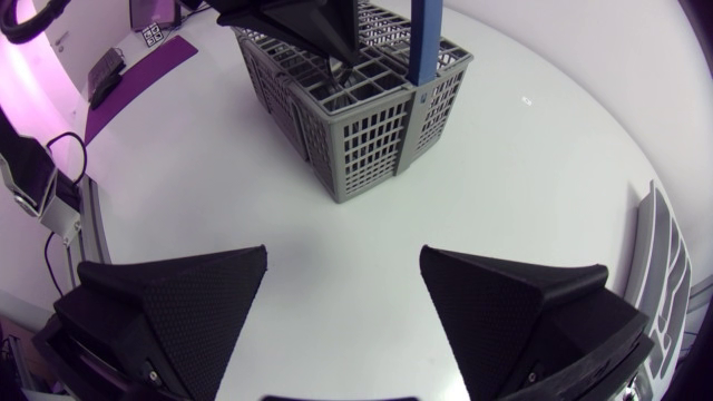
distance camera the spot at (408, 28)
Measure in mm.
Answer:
About 196 mm.
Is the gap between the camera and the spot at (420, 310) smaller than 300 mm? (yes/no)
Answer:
Yes.
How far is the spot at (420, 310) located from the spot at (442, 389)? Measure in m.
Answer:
About 0.080 m.
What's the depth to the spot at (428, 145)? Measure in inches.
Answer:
About 10.1 in.
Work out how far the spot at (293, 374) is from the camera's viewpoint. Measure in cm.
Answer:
About 16.5 cm.
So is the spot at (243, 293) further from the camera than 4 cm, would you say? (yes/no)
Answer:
Yes.
